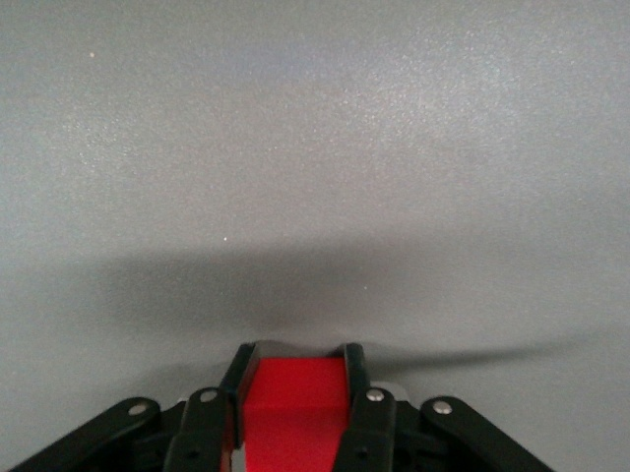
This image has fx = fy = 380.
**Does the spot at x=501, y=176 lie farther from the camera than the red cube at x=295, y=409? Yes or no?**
Yes

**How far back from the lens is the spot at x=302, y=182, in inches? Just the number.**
5.8

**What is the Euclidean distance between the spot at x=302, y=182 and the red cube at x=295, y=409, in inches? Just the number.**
3.1

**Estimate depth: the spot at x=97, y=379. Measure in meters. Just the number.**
0.160

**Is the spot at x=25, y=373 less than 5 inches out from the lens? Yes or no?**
No

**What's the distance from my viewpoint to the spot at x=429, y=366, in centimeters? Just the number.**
15.2

